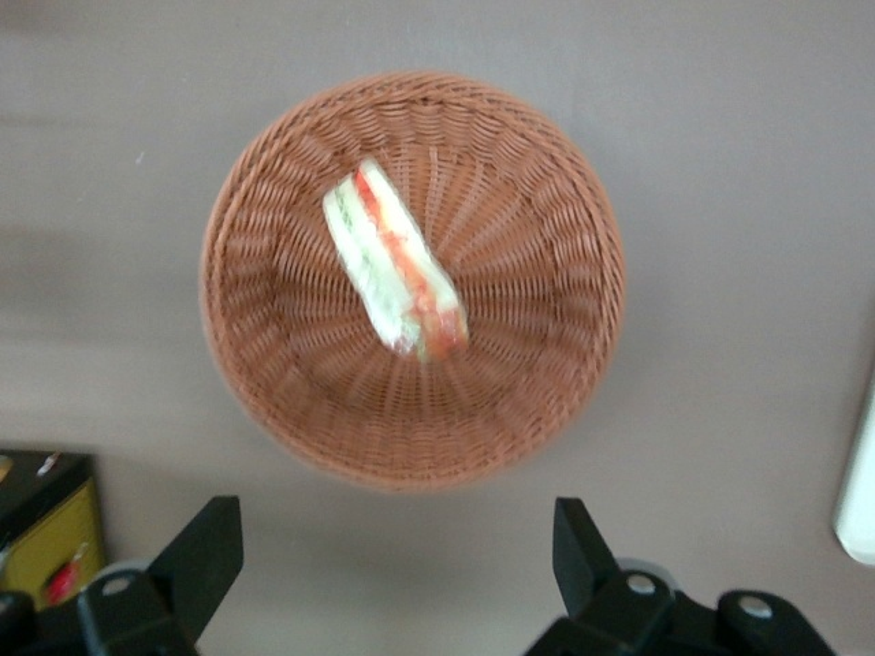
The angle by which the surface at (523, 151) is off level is 57°.
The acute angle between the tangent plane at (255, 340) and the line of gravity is 27°.
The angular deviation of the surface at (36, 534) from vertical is 1°.
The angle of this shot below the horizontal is 75°.
